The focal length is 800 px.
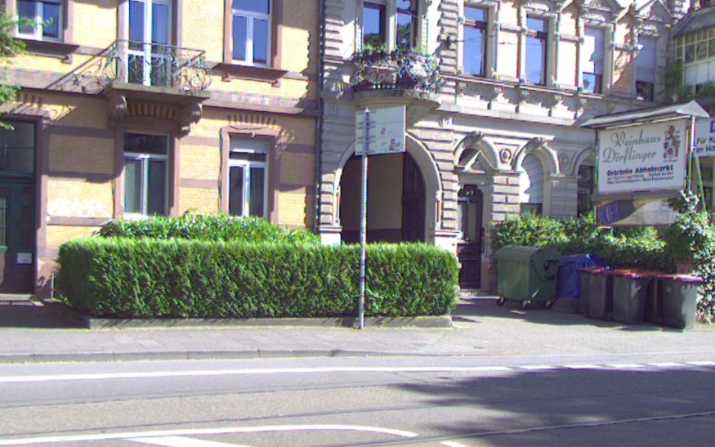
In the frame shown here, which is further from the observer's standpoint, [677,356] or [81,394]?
[677,356]

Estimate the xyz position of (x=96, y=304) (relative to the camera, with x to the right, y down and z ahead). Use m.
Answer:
(-4.16, 1.23, 12.44)

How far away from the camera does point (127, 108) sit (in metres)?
18.0

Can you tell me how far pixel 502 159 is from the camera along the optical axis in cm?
2345

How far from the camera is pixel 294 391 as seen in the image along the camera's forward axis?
7.82 metres

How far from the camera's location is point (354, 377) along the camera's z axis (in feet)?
28.4

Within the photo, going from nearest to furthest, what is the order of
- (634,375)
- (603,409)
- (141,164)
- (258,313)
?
(603,409)
(634,375)
(258,313)
(141,164)

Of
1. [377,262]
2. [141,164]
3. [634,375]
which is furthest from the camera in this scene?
[141,164]

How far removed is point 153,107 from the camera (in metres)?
18.3

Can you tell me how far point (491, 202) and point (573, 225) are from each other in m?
2.62

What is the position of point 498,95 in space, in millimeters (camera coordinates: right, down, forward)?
(3938, -3459, 23342)

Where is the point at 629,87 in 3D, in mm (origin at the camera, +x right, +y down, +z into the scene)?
(8304, -4020, 25869)

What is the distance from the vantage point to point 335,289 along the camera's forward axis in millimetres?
14219

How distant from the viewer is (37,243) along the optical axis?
55.4 ft

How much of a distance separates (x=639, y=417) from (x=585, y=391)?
1.01 meters

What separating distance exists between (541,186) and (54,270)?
1418 cm

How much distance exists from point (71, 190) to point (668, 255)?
13177mm

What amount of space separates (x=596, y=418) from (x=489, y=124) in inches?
646

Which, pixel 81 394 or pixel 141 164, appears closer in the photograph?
pixel 81 394

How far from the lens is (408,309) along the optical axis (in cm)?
1487

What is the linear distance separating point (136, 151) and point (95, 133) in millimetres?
1095

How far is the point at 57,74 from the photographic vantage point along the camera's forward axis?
1716cm

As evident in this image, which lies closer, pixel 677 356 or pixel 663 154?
pixel 677 356
